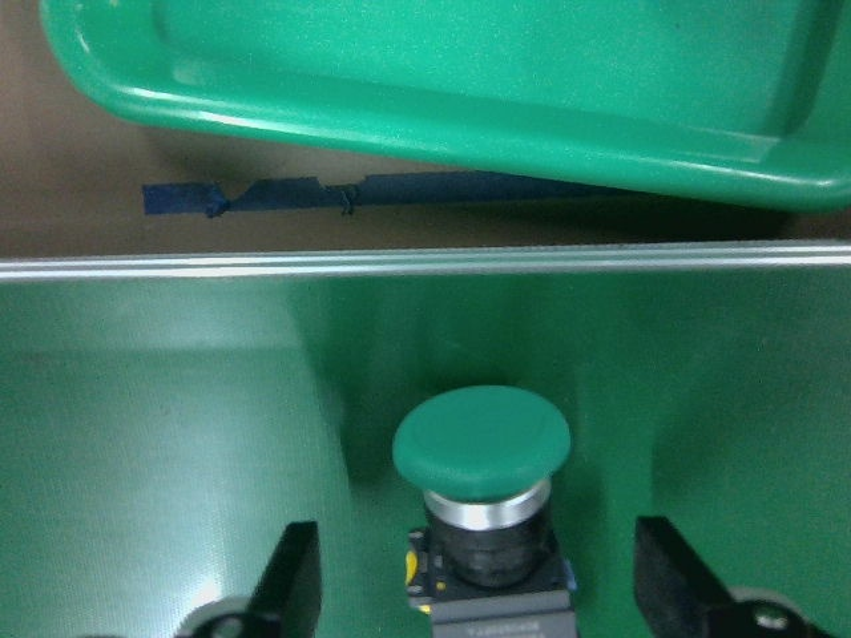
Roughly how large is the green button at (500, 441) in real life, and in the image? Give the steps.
Physical size ≈ 4.0 cm
Endpoints: (394, 448), (570, 438)
Apparent size = √((570 − 394)² + (448 − 438)²) = 176 px
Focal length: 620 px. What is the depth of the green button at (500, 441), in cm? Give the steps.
Depth = focal length × physical size / apparent size = 620 × 4.0 / 176 = 14.1 cm
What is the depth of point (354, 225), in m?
0.211
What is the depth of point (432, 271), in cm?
14.5
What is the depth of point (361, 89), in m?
0.190
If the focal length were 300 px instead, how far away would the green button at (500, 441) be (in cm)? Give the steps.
Depth = focal length × physical size / apparent size = 300 × 4.0 / 176 = 6.8 cm
